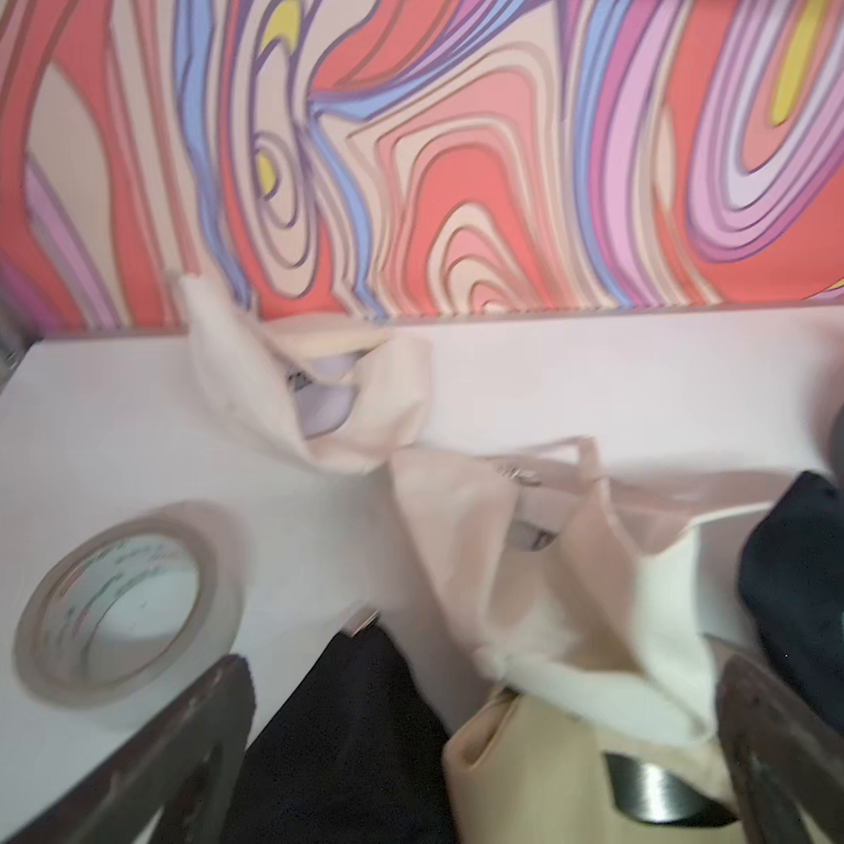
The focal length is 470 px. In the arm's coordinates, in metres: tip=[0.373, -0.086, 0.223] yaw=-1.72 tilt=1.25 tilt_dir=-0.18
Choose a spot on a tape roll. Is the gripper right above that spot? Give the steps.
Tape roll: pixel (129, 622)
Going straight down, the gripper lands at: (451, 779)
Error right in the image ≈ -0.196 m
Error up in the image ≈ 0.089 m
Image right, in the arm's axes = (cos(yaw), sin(yaw)) = (cos(-1.72), sin(-1.72)) = (-0.149, -0.989)
Image up, in the arm's axes = (-sin(yaw), cos(yaw)) = (0.989, -0.149)
Move = error right * image right + error up * image up = -0.196 * (-0.149, -0.989) + 0.089 * (0.989, -0.149) = (0.117, 0.181) m
New position = tip + move = (0.373, -0.086) + (0.117, 0.181) = (0.490, 0.095) m
Distance to move = sqrt(0.117^2 + 0.181^2) = 0.216 m
Lined up (within 0.02 m)? 0.216 >= 0.02, so no
